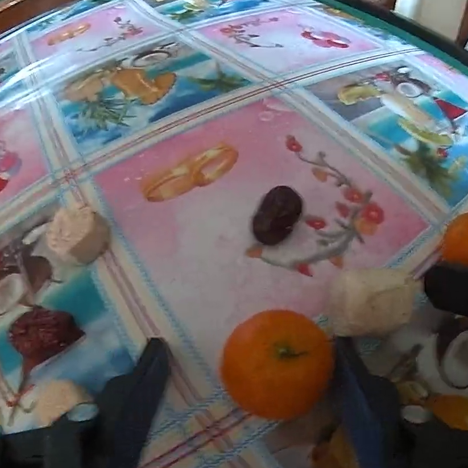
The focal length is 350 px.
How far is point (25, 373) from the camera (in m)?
0.116
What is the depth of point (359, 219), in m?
0.155
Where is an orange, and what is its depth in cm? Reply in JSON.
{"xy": [278, 357], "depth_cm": 9.3}
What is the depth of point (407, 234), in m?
0.151
